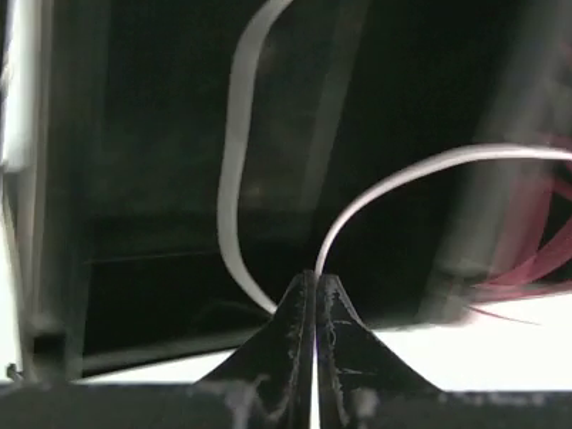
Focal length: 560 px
- depth offset pixel <333, 249> relative to pixel <151, 297>: 4.0 cm
- depth offset pixel <228, 124> relative to pixel <77, 148>: 8.6 cm
- depth offset pixel <363, 105> relative to pixel <194, 13>: 4.1 cm
- camera range to pixel <13, 402>: 3.5 cm
